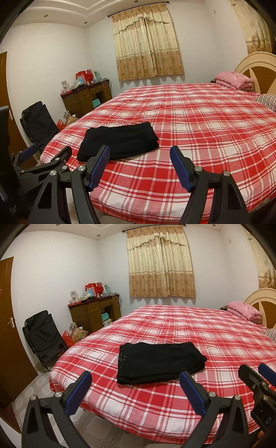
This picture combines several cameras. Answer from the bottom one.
[request] What's the z-distance of the cluttered wooden desk at (93, 313) from the camera?
[reply] 184.3 cm
[request] How far away from the viewer does the red plaid bed at (189, 327) sit?
[reply] 63.9 cm
[request] Depth to the spot at pixel (98, 262), please.
[reply] 236.1 cm
[request] Distance from camera: which is greater, the spot at pixel (98, 423) or the spot at pixel (87, 269)?
[reply] The spot at pixel (87, 269)
[request] Which object lies further away from the lens, the spot at pixel (59, 350) or the spot at pixel (209, 351)?
[reply] The spot at pixel (59, 350)
[request] What's the depth to the spot at pixel (196, 391)?
[reply] 6.8 cm
[request] For the log: distance between the spot at pixel (98, 423) and the red plaid bed at (189, 327)?
[reply] 106.4 cm
[request] From the camera, how far is the spot at pixel (131, 361)?
[reply] 33.0 cm
